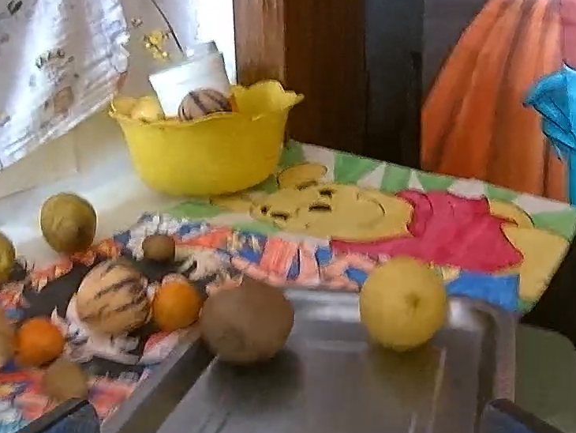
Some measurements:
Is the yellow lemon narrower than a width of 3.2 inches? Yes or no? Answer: Yes
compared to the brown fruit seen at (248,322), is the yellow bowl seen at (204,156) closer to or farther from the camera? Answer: Farther
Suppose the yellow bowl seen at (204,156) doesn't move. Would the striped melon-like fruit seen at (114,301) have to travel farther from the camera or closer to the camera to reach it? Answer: Farther
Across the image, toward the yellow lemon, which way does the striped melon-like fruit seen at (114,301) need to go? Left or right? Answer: Right
